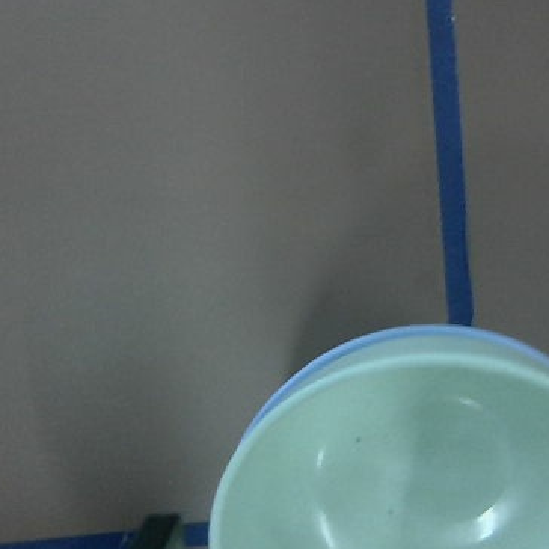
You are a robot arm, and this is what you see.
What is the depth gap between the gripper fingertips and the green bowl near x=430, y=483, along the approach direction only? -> 4.2 inches.
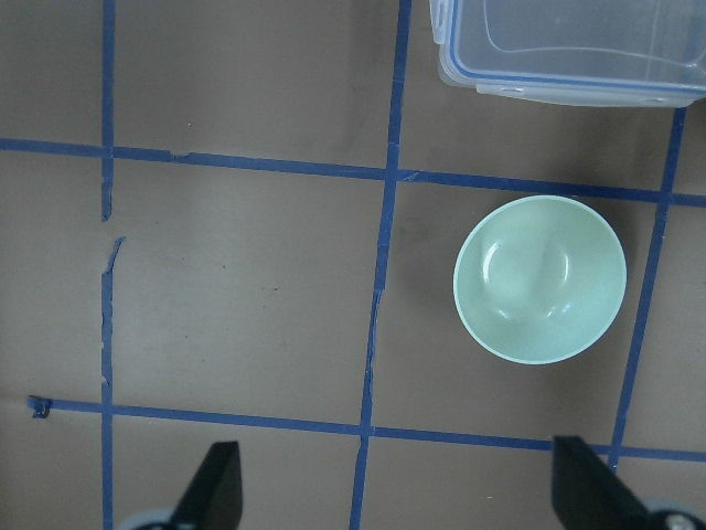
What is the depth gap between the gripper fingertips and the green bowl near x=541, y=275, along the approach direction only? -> 11.6 inches.
